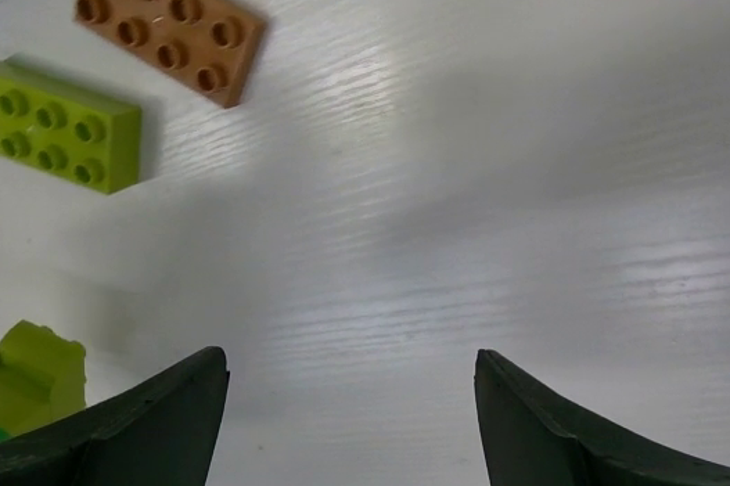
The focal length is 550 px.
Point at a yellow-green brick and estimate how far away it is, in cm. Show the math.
Location: (67, 129)
Endpoints: (34, 167), (65, 82)
Apparent size = sqrt((65 - 34)^2 + (167 - 82)^2) = 90 px
True size: about 3.4 cm
Depth = focal length * true size / apparent size = 550 * 3.4 / 90 = 20.8 cm
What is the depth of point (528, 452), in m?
0.099
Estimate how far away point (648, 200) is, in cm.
17.6
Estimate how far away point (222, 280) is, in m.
0.233
